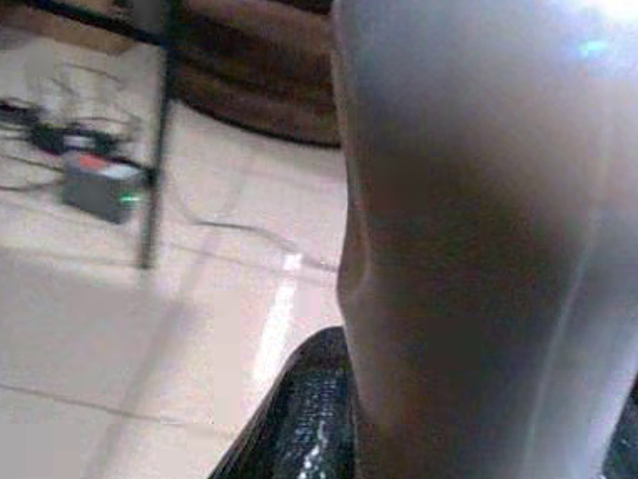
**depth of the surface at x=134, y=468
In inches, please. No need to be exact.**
35 in

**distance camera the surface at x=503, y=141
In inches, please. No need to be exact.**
2 in

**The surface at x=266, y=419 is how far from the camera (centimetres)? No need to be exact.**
7 cm

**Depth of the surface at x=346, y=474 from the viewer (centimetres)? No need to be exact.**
6 cm

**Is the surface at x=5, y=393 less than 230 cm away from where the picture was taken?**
yes

